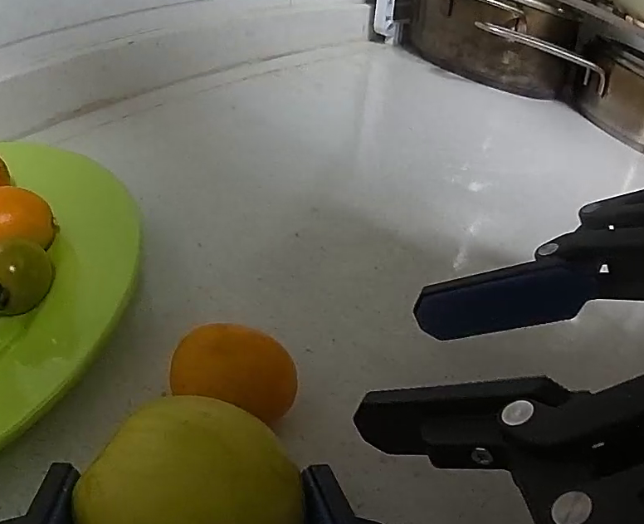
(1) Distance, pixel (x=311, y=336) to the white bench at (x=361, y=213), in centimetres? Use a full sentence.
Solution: The segment joining pixel (x=311, y=336) and the white bench at (x=361, y=213) has a length of 9.2 centimetres.
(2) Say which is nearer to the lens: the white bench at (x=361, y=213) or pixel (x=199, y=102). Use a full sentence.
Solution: Of the white bench at (x=361, y=213) and pixel (x=199, y=102), nearest the camera position is the white bench at (x=361, y=213).
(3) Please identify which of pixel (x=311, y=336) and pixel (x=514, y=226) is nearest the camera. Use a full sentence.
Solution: Pixel (x=311, y=336) and pixel (x=514, y=226) differ in depth, and the closer of them is pixel (x=311, y=336).
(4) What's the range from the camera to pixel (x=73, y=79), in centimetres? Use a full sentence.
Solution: Pixel (x=73, y=79) lies at roughly 30.3 centimetres from the camera.
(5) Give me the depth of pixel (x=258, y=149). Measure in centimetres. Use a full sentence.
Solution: The camera is separated from pixel (x=258, y=149) by 29.7 centimetres.
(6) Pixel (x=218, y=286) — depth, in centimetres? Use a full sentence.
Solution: The distance between the lens and pixel (x=218, y=286) is 19.7 centimetres.
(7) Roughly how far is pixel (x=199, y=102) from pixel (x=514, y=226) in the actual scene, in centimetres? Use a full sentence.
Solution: From pixel (x=199, y=102) to pixel (x=514, y=226) it is 22.7 centimetres.
